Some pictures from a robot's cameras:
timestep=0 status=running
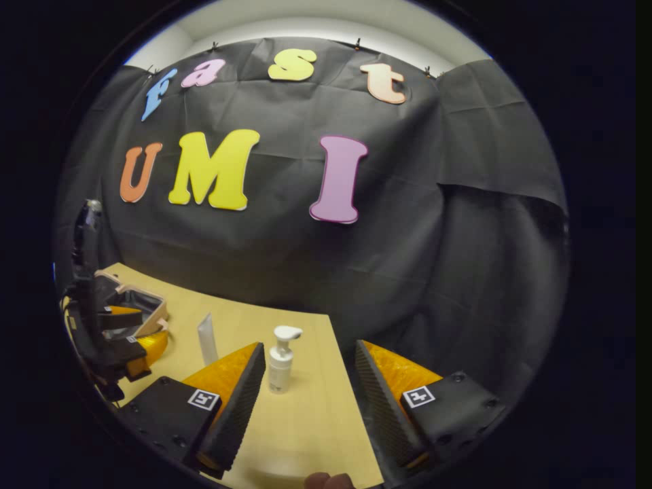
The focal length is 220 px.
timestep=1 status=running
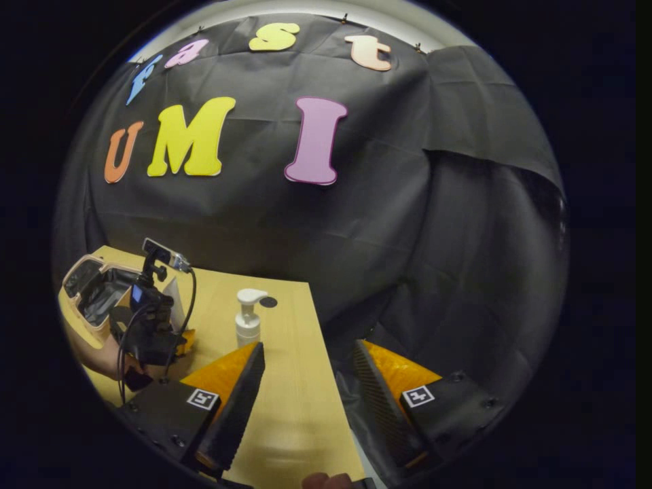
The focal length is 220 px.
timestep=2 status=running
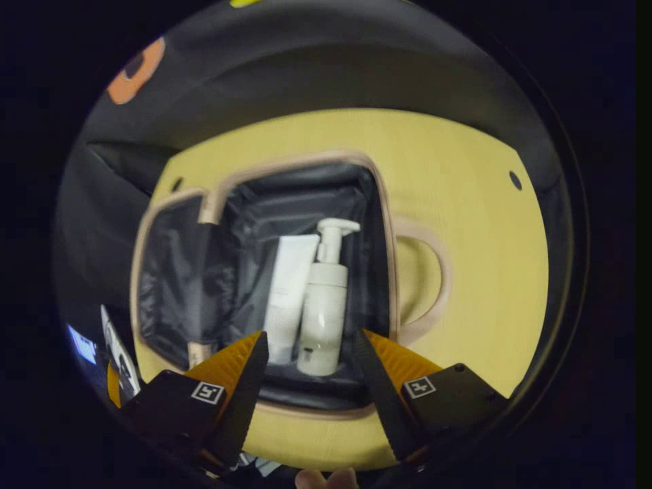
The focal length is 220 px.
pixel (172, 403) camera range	4 centimetres
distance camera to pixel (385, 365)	9 centimetres
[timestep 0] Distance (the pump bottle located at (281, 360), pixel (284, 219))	52 centimetres
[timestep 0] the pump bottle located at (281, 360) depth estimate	36 centimetres
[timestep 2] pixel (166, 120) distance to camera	32 centimetres
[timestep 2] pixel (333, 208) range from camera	27 centimetres
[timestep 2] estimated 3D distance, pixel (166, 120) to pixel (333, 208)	45 centimetres
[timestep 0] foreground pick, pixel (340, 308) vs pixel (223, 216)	pixel (223, 216)
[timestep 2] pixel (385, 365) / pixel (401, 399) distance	3 centimetres
